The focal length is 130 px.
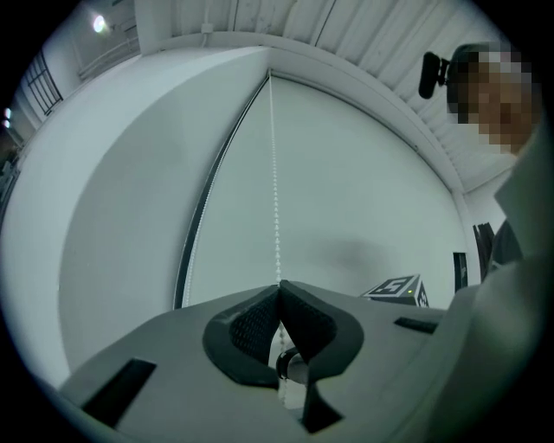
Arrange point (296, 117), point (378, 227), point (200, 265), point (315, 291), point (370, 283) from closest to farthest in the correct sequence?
point (315, 291)
point (200, 265)
point (370, 283)
point (378, 227)
point (296, 117)

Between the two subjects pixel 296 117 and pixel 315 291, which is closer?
pixel 315 291

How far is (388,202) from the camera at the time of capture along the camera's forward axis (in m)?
0.40

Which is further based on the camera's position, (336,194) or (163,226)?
(336,194)

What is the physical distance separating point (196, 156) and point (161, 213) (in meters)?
0.15

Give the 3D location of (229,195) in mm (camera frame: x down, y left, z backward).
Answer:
(-53, 106, -277)

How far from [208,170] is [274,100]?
1.627 feet

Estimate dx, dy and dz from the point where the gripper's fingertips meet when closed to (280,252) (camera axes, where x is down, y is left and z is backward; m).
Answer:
(0.013, 0.002, -0.147)

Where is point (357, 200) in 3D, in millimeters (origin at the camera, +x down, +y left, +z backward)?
(-57, -238, -357)

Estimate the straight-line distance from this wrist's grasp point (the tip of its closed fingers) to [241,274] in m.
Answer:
0.15

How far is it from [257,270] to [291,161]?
0.30 metres

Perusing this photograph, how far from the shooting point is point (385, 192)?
1.368 feet

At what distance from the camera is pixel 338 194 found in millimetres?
347

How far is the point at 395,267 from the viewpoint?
306 millimetres

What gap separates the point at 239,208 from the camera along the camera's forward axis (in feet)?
0.89

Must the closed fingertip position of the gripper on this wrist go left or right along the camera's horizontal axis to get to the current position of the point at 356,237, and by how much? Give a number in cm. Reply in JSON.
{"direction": "right", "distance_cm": 19.6}

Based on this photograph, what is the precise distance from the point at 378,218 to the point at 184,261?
0.53 meters

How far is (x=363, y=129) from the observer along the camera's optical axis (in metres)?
0.61

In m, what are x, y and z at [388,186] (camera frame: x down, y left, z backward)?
(-0.136, -0.456, -0.439)

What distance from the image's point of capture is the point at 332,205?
0.33m

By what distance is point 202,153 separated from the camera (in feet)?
0.88

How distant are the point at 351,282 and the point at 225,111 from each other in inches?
22.61

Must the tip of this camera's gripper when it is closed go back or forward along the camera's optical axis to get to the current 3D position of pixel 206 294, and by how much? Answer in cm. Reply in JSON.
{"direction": "forward", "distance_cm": 8.9}

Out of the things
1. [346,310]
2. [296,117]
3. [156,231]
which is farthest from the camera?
[296,117]

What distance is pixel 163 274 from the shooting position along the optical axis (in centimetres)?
17.8

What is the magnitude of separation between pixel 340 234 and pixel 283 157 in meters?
0.26

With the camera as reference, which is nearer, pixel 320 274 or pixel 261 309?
pixel 261 309
